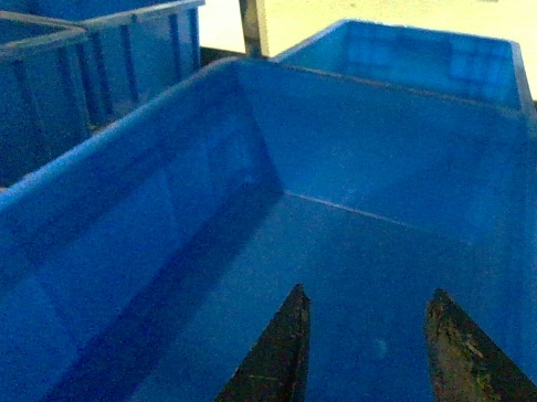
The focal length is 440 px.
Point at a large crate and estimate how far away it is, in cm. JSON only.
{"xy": [475, 67], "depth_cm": 82.0}
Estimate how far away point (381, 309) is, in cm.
42.3
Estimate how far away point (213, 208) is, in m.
0.509
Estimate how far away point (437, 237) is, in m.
0.501
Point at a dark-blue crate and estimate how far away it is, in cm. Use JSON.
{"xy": [180, 250], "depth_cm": 46.2}
